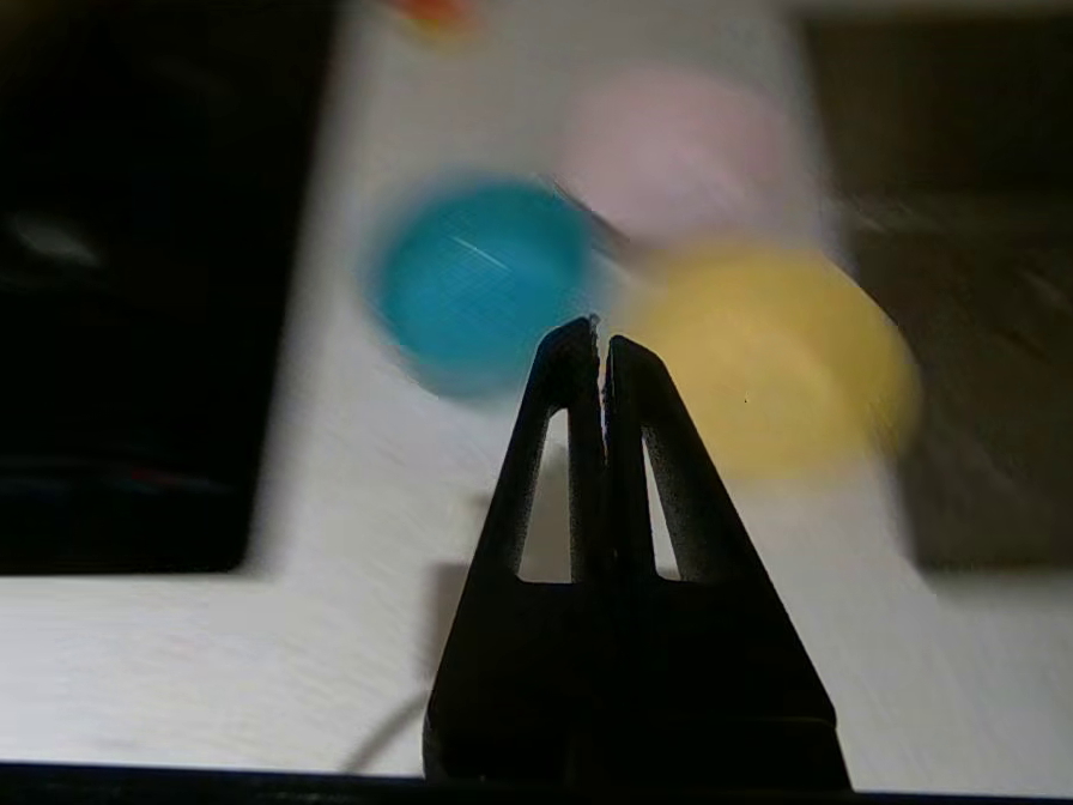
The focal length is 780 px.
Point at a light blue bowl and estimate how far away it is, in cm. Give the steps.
Location: (485, 264)
Endpoints: (407, 361), (556, 193)
Apparent size = √((556 - 407)² + (361 - 193)²) = 225 px
True size ≈ 11.0 cm
Distance = focal length · true size / apparent size = 780 · 11.0 / 225 = 38.1 cm
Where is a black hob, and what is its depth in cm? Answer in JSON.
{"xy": [12, 399], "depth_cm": 39.0}
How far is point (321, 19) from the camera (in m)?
0.52
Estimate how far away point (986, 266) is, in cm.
41.0
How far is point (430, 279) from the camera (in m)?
0.39
